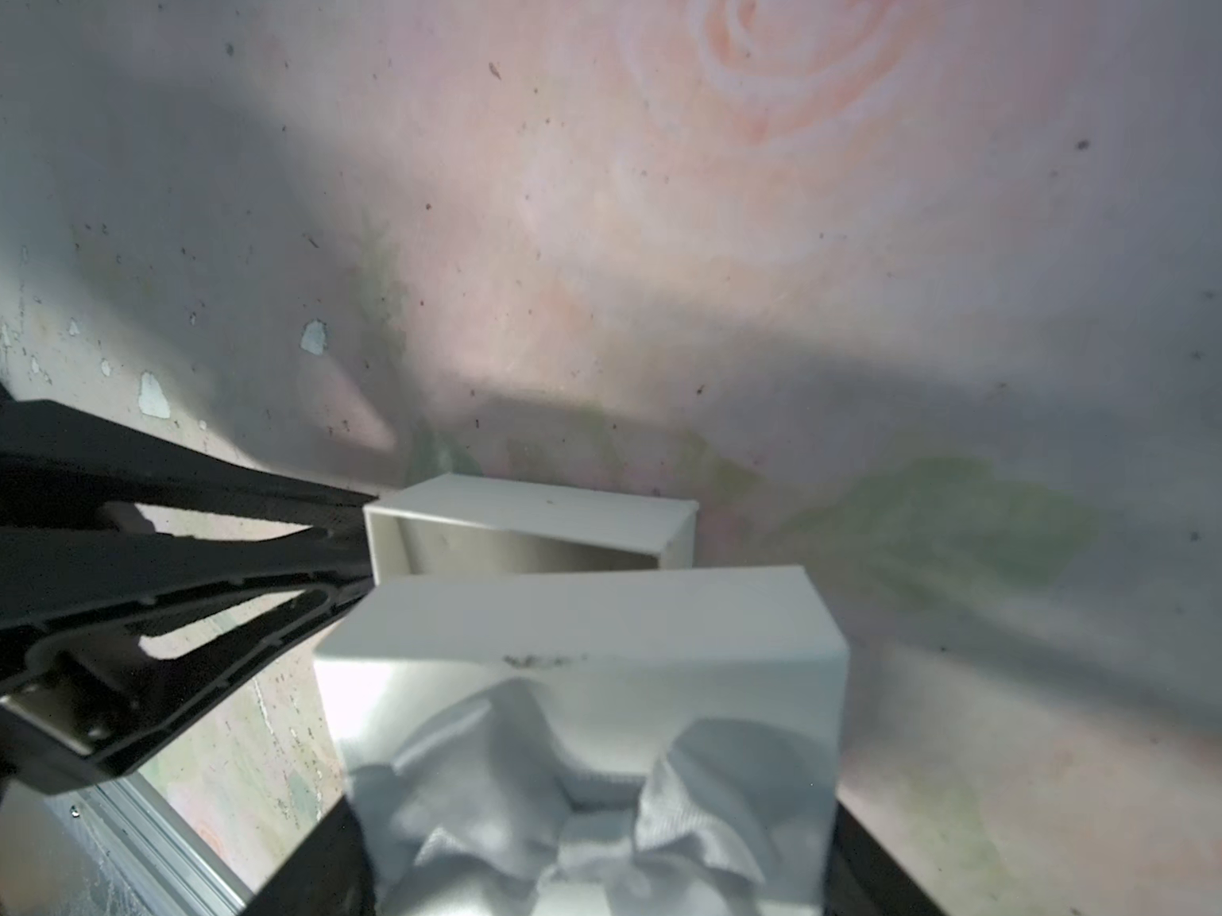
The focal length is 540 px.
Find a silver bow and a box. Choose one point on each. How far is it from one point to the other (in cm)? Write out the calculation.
Silver bow: pixel (700, 839), depth ≈ 6.6 cm
Box: pixel (551, 713), depth ≈ 6.7 cm
Offset in the image plane ≈ 2.3 cm
Depth offset = 6.7 - 6.6 = 0.1 cm
Straight-line distance = √(offset in the image plane² + depth offset²) = √(2.3² + 0.1²) = 2.3 cm
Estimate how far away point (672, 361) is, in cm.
11.8
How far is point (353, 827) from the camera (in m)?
0.074
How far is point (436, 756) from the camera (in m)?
0.068
